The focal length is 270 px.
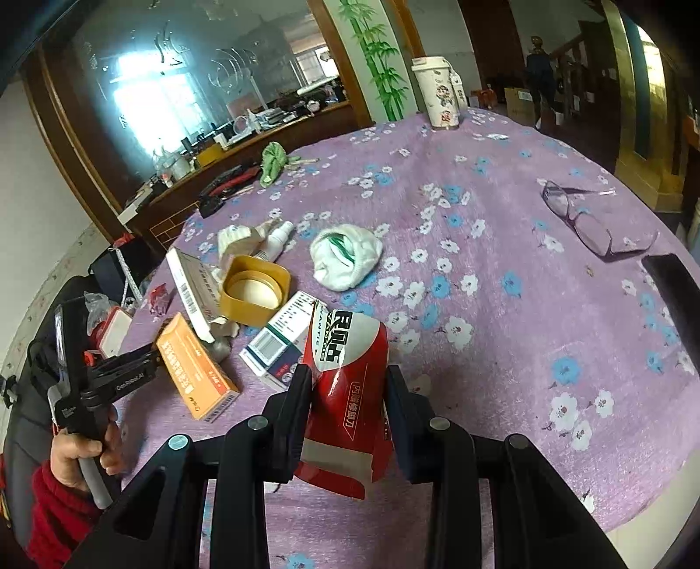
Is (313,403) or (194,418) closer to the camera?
(313,403)

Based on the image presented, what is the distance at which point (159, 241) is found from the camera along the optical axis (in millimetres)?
1116

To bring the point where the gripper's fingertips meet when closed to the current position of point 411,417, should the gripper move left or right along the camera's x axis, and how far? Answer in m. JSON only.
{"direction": "right", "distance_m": 0.020}

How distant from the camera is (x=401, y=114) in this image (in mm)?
865

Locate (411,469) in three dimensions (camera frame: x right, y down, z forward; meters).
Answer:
(0.018, 0.046, 0.062)

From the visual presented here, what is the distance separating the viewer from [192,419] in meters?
0.22

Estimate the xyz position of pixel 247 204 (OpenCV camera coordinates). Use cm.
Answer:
(-21.3, -21.3, 53.2)

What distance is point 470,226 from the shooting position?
0.26m

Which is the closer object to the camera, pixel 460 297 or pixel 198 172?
pixel 460 297

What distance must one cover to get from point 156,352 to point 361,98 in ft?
3.01

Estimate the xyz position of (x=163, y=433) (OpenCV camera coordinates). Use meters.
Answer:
(-0.197, 0.143, 0.217)

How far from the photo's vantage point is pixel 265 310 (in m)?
0.23

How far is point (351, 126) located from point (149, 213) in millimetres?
984

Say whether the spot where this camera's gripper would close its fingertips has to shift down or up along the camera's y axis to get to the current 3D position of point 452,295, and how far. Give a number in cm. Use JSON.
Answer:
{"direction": "up", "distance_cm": 4.2}

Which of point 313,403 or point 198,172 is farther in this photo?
point 198,172

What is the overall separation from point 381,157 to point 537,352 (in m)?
0.46

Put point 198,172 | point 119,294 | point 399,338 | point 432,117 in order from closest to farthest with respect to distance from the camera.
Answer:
1. point 399,338
2. point 432,117
3. point 198,172
4. point 119,294

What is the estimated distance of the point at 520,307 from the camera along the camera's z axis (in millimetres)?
184

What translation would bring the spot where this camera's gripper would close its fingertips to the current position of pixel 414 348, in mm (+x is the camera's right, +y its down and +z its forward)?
(52, -1, 70)

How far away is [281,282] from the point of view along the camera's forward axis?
0.28 metres

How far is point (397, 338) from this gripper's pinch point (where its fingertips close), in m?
0.09

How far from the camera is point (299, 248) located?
346mm

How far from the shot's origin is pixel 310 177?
510 mm

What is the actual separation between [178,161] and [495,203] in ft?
3.84

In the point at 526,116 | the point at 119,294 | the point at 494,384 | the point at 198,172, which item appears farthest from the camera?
the point at 526,116

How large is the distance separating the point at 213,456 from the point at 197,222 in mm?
678

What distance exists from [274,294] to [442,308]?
0.537 feet
